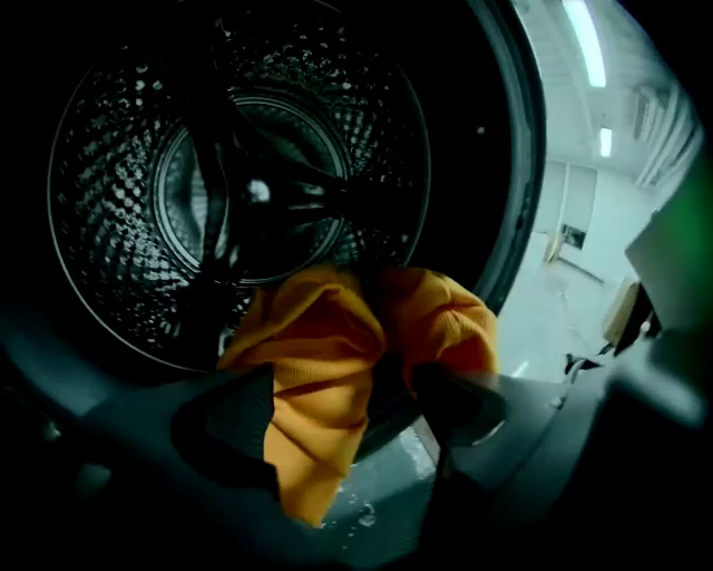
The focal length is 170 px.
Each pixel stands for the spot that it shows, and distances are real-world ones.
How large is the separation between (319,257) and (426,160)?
1.386 ft

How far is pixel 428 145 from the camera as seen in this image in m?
0.13

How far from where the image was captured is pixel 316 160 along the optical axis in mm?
388

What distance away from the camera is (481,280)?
0.392ft

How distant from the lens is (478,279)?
11.9 cm

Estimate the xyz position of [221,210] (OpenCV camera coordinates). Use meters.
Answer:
(-0.313, -0.172, 0.320)

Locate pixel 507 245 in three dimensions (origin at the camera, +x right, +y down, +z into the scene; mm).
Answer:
(131, -31, 111)

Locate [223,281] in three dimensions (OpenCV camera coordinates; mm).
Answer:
(-355, -3, 394)

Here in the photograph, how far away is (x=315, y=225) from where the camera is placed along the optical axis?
473mm

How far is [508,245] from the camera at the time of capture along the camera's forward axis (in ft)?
0.36

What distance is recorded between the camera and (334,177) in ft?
1.41

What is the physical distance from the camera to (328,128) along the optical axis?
35.3 cm

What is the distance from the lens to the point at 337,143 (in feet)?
1.26
